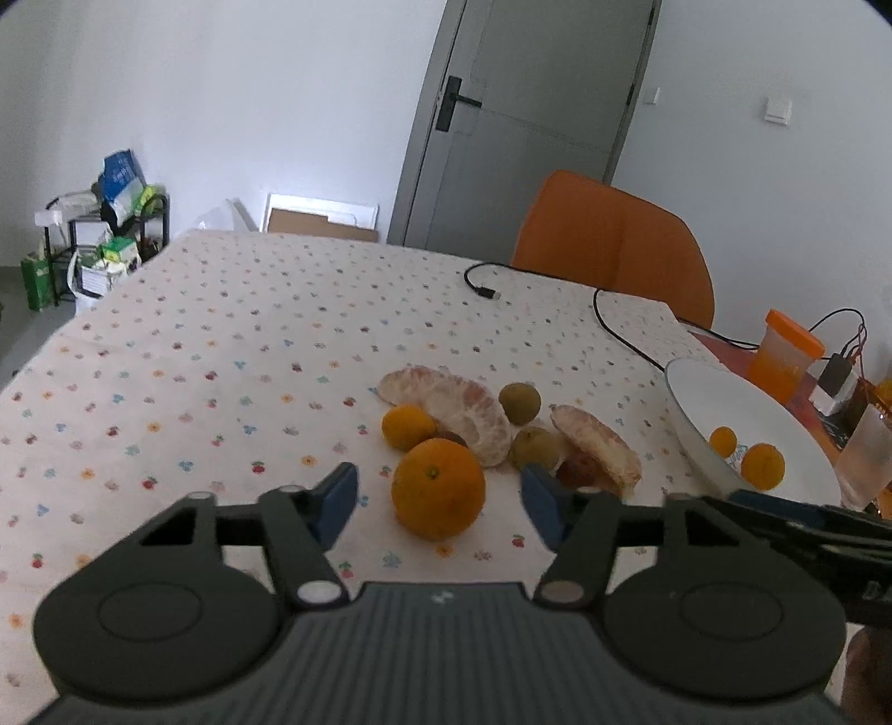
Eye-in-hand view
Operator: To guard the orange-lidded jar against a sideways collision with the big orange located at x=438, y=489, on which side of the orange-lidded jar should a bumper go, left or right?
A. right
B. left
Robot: B.
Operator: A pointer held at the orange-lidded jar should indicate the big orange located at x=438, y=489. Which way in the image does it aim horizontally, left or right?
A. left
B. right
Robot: A.
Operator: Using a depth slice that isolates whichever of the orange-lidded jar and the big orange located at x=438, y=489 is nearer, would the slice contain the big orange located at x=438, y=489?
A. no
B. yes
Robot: B.
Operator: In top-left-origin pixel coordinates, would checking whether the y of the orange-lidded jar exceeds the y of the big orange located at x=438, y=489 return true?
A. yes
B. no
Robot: B.
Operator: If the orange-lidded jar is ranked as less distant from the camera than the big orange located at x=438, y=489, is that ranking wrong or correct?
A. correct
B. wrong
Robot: B.
